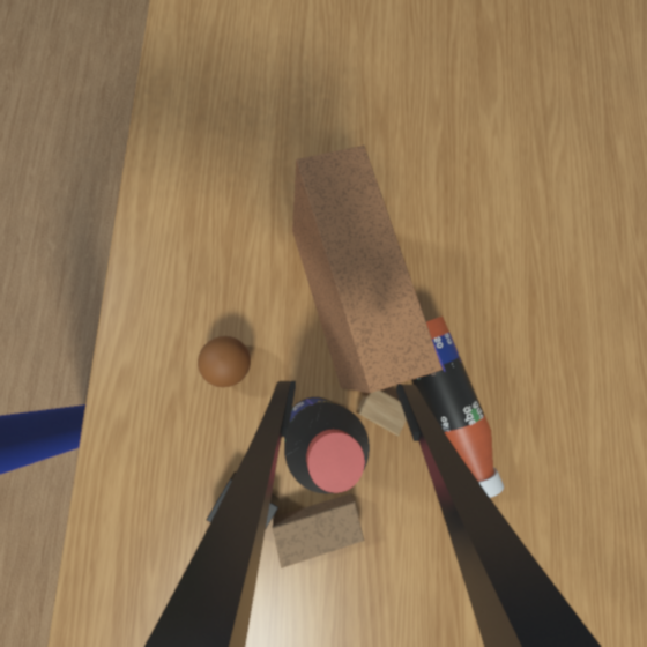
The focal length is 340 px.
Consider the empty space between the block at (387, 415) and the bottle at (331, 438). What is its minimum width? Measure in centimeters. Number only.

1.1

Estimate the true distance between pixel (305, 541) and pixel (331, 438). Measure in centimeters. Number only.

14.3

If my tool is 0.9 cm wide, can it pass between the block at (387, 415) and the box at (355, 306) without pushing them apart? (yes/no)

no

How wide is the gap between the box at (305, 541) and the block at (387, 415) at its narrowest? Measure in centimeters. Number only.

6.3

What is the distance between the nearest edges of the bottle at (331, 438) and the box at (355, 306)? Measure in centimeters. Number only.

1.5

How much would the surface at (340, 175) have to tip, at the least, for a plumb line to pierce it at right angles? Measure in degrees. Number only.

0

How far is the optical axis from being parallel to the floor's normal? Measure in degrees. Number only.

11

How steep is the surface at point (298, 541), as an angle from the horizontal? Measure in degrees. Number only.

0

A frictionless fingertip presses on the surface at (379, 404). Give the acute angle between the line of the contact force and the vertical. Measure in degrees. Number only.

0

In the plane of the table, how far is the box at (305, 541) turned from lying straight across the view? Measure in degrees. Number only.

14

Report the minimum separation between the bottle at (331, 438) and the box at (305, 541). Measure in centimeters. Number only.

3.4

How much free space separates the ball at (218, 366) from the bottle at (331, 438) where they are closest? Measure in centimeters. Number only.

4.8

